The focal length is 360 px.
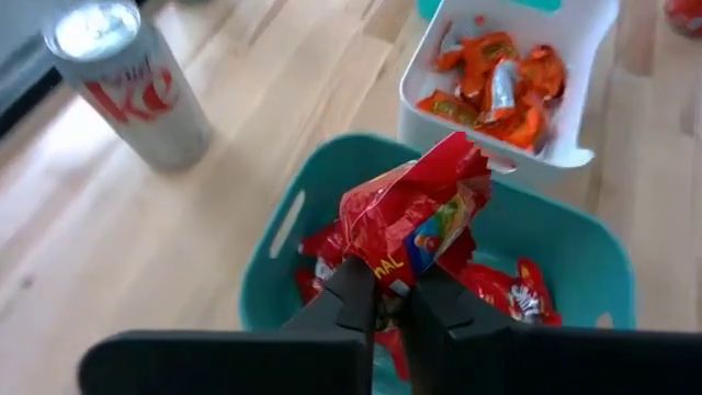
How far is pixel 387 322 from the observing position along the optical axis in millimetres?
88

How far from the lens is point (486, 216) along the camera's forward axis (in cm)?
25.0

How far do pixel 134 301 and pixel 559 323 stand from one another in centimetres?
30.1

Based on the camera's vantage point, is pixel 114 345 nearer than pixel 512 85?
Yes

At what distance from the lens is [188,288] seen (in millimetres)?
266

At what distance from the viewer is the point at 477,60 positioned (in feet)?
1.09

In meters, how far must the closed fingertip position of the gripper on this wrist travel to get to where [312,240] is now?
0.15

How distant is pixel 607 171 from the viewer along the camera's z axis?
322mm

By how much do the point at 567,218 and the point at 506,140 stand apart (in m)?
0.09

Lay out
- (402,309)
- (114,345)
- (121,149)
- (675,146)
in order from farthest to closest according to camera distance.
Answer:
(675,146) → (121,149) → (402,309) → (114,345)

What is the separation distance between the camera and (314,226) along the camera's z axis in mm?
262

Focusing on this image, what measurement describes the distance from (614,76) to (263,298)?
0.41 metres

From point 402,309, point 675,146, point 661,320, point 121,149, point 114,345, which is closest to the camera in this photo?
point 114,345

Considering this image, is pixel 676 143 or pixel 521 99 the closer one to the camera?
pixel 521 99

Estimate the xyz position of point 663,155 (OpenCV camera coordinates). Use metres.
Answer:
(0.293, -0.043, 0.332)

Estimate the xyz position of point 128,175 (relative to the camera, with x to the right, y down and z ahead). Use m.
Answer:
(-0.193, -0.022, 0.303)

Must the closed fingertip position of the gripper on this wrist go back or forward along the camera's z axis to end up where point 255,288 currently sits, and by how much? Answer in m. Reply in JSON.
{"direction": "forward", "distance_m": 0.088}

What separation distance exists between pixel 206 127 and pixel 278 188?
0.271 feet

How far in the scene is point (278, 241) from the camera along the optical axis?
8.98 inches

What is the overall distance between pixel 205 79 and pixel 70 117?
0.12 m

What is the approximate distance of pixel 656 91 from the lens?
36.6cm

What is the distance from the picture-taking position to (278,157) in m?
0.32

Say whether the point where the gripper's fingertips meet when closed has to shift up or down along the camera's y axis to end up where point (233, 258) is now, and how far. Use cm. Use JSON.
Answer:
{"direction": "down", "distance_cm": 2.6}

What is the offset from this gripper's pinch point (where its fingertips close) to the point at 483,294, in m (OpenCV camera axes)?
(0.079, 0.046, 0.134)

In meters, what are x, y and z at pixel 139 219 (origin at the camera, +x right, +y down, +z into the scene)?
(-0.173, 0.016, 0.286)

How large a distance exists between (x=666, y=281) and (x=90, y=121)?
0.51 meters

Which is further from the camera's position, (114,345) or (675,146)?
(675,146)
